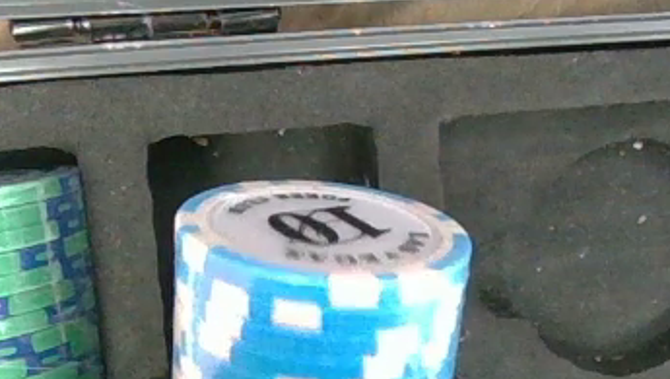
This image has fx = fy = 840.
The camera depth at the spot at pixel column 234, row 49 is 5.6 in.
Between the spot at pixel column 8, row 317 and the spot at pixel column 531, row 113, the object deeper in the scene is the spot at pixel column 531, row 113.
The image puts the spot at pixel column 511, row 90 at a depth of 6.0 in.
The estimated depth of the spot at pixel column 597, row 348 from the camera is 7.3 in.
